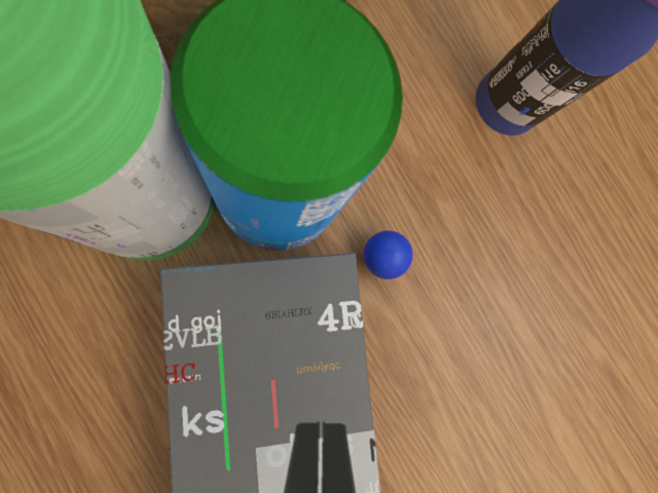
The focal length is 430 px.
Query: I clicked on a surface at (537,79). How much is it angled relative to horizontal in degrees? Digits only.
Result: 90
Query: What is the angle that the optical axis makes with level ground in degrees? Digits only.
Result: 79
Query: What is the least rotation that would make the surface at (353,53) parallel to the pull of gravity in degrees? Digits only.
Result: 90
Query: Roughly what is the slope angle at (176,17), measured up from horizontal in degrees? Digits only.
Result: 90
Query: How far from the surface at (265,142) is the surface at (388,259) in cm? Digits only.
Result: 11.7
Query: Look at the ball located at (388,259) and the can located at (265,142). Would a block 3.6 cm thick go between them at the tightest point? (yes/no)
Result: No
